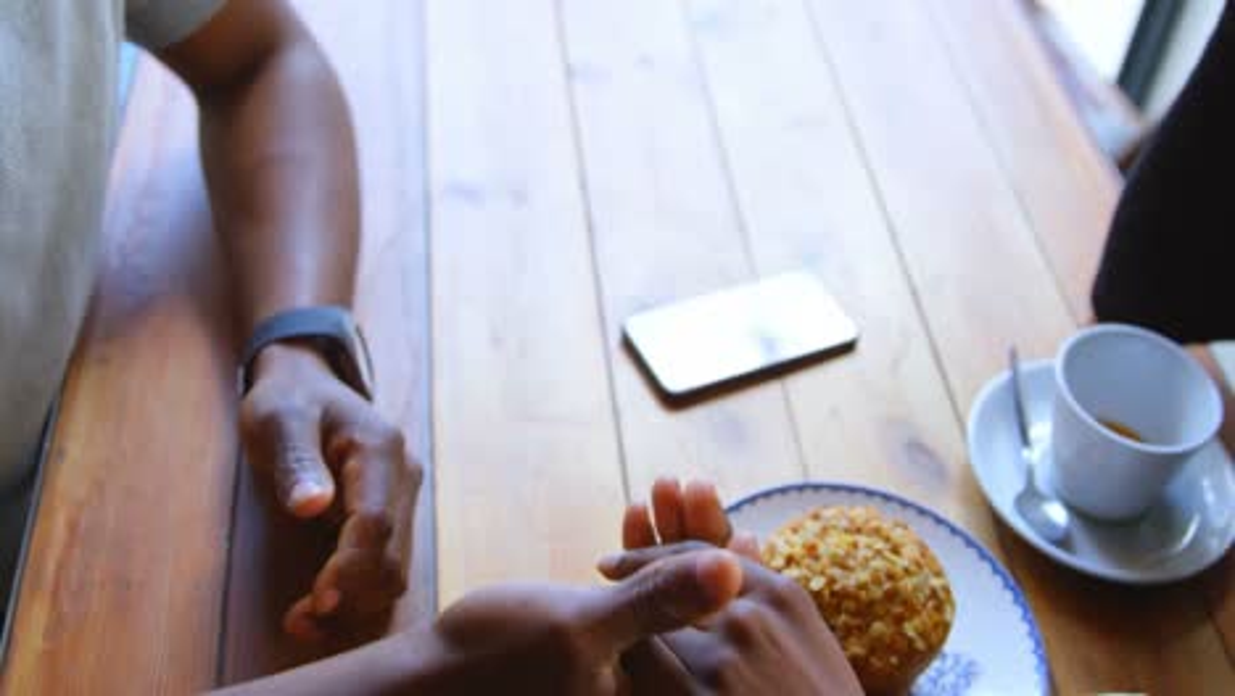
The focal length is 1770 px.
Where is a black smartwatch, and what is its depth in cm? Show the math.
Pixel: (320, 338)
Edges: (249, 338), (368, 351)
Span in pixels = √((368 - 249)² + (351 - 338)²) = 120 px
Real span ≈ 6.4 cm
Distance = focal length · real span / span in pixels = 1770 · 6.4 / 120 = 94.4 cm
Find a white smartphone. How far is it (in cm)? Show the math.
Pixel: (740, 333)
Edges: (637, 354), (845, 315)
Span in pixels = √((845 - 637)² + (354 - 315)²) = 212 px
Real span ≈ 12.1 cm
Distance = focal length · real span / span in pixels = 1770 · 12.1 / 212 = 101.0 cm
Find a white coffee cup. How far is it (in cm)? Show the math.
Pixel: (1128, 402)
Edges: (1099, 518), (1151, 333)
Span in pixels = √((1151 - 1099)² + (518 - 333)²) = 192 px
Real span ≈ 10.0 cm
Distance = focal length · real span / span in pixels = 1770 · 10.0 / 192 = 92.2 cm
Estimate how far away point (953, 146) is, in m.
1.140
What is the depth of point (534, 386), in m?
0.979
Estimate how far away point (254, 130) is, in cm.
102.8
